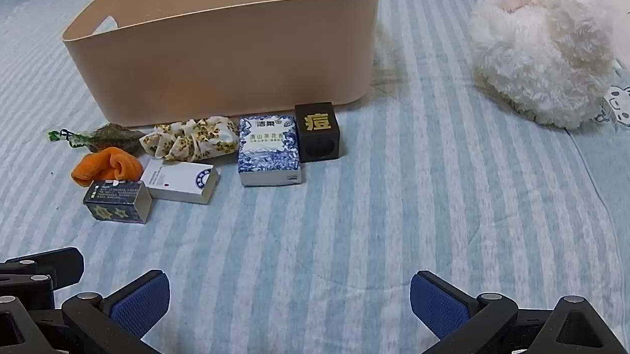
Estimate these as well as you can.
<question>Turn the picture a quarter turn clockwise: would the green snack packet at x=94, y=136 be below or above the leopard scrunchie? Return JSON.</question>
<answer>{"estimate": "above"}</answer>
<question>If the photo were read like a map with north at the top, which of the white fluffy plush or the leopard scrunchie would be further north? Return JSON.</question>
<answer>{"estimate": "the white fluffy plush"}</answer>
